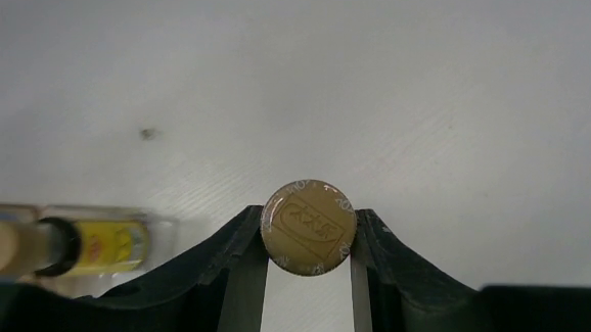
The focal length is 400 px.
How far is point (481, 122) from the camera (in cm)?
35.8
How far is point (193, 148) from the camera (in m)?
0.349
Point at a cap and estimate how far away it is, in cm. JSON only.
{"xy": [309, 229], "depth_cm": 11.6}
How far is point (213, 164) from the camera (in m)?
0.347
